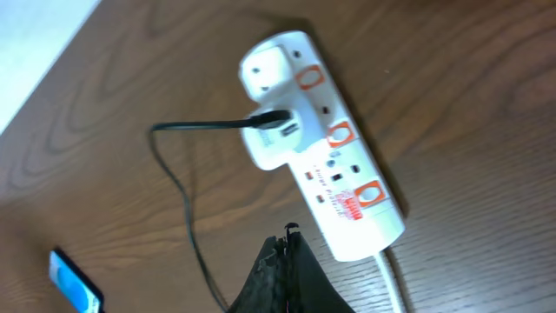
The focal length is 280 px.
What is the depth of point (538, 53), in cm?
18.8
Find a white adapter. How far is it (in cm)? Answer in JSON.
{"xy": [273, 66], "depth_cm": 24.6}
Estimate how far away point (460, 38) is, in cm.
20.6
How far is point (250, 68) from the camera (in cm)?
25.7
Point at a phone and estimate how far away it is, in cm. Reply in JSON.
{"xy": [76, 286], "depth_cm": 50.2}
